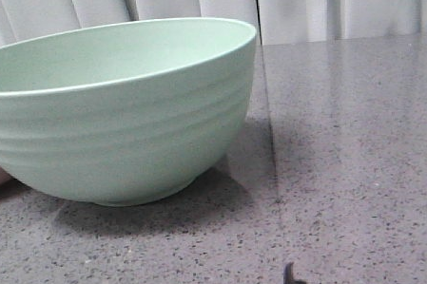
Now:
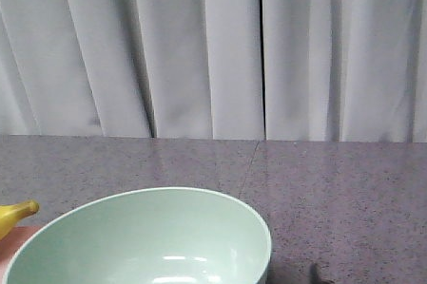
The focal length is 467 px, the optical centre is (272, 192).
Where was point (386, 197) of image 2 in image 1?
[396, 69]
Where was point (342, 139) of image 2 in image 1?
[345, 36]
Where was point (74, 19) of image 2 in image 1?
out of view
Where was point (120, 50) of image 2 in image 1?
out of view
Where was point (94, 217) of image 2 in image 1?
[59, 50]
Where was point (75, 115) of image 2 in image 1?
[58, 33]
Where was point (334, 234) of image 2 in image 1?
[338, 96]
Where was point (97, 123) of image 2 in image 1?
hidden
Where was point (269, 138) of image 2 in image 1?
[266, 43]
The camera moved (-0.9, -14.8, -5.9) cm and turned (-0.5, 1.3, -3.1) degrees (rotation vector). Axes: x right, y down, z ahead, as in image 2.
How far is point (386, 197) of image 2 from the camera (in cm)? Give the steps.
Same point in image 1: (396, 69)
Lens distortion: small
Without the rotation = (396, 69) rotated by (0.5, -1.3, 3.1) degrees = (392, 72)
Shift in y = 72 - 197 = -125 px
Pixels from centre = 72 - 192 = -120 px
Depth = (focal length * move down - pixels from centre * move ahead) / shift = (467 * (-14.8) - (-120) * (-5.9)) / (-125) = (-6911.6 - 708) / (-125) = -7619.6 / (-125) = 61.0 cm
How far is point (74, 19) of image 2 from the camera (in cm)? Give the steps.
Same point in image 1: out of view, so can't triangulate
Estimated depth: about 71.0 cm
